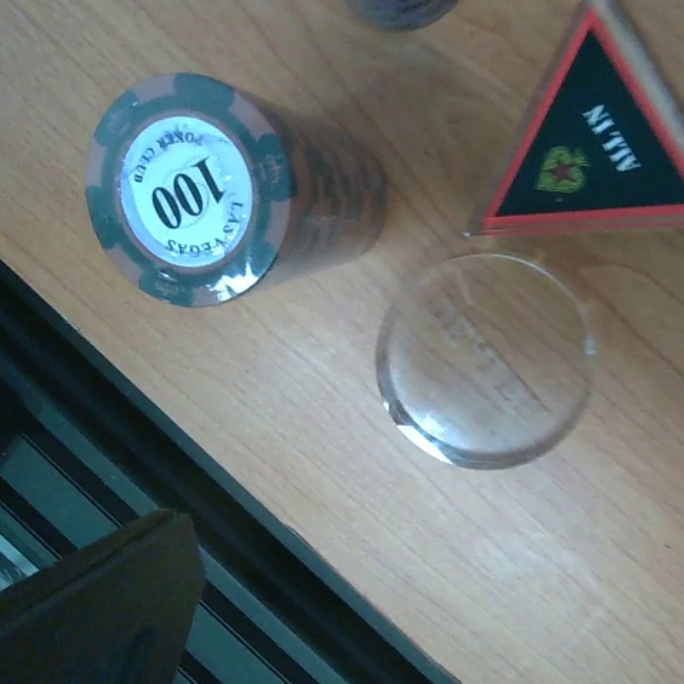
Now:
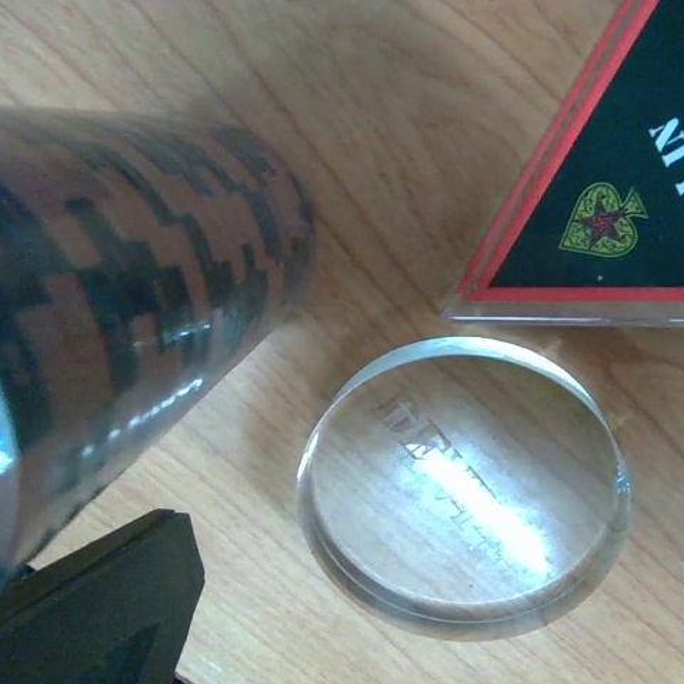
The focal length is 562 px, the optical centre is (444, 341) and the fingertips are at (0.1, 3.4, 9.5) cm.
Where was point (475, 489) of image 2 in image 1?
[494, 358]
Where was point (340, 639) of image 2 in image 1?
[402, 488]
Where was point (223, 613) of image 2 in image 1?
[320, 471]
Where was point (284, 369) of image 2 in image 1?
[366, 283]
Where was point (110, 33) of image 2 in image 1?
[269, 82]
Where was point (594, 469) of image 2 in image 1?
[572, 338]
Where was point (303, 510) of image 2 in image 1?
[380, 377]
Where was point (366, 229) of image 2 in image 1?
[417, 187]
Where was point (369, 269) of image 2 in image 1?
[420, 213]
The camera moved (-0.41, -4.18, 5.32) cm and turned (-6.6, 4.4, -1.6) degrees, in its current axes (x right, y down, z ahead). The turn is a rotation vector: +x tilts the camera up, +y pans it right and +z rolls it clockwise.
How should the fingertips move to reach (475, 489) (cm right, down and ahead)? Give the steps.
Same point in image 1: (494, 358)
Lens distortion: small
With the camera's turn undone = (494, 358) rotated by (6.6, -4.4, 1.6) degrees = (451, 294)
Parallax in y = 294 - 489 = -195 px
Pixels from centre = 294 - 341 = -47 px
Depth = (focal length × move down - pixels from centre × move ahead) / parallax = (562 × (-4.18) - (-47) × 5.32) / (-195) = (-2349.16 - (-250.04)) / (-195) = -2099.12 / (-195) = 10.8 cm
Right of the camera = (x - centre x) × depth / focal length = (475 - 444) × 10.8 / 562 = 0.6 cm
Down from the camera = (y - centre y) × depth / focal length = (489 - 341) × 10.8 / 562 = 2.8 cm
Offset = (right, down, depth) - fingertips = (0.6, 2.8, 10.8) - (0.1, 3.4, 9.5) = (0.5, -0.6, 1.3) cm
Between the fingers? maybe
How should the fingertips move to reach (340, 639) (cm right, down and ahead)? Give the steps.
Same point in image 1: (402, 488)
Lens distortion: small
With the camera's turn undone = (402, 488) rotated by (6.6, -4.4, 1.6) degrees = (357, 420)
Parallax in y = 420 - 639 = -219 px
Pixels from centre = 420 - 341 = 79 px
Depth = (focal length × move down - pixels from centre × move ahead) / parallax = (562 × (-4.18) - 79 × 5.32) / (-219) = (-2349.16 - 420.28) / (-219) = -2769.44 / (-219) = 12.6 cm
Right of the camera = (x - centre x) × depth / focal length = (340 - 444) × 12.6 / 562 = -2.3 cm
Down from the camera = (y - centre y) × depth / focal length = (639 - 341) × 12.6 / 562 = 6.7 cm
Offset = (right, down, depth) - fingertips = (-2.3, 6.7, 12.6) - (0.1, 3.4, 9.5) = (-2.4, 3.3, 3.1) cm
Between the fingers? no
